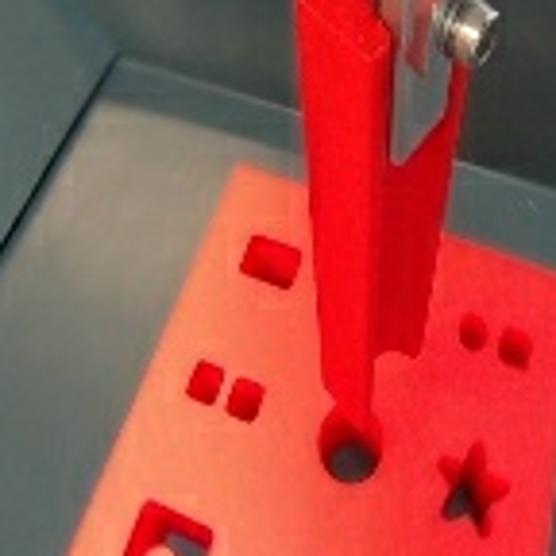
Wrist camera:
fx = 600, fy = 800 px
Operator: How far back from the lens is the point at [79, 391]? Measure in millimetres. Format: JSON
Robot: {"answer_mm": 415}
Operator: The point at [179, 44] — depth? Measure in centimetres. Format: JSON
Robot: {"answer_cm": 50.9}
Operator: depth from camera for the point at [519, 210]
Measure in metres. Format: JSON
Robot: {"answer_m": 0.436}
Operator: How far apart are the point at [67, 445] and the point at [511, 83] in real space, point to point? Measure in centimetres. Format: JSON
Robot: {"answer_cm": 35.0}
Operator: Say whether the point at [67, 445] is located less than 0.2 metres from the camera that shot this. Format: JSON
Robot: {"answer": false}
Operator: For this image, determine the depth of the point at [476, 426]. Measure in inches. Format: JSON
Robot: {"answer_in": 12.8}
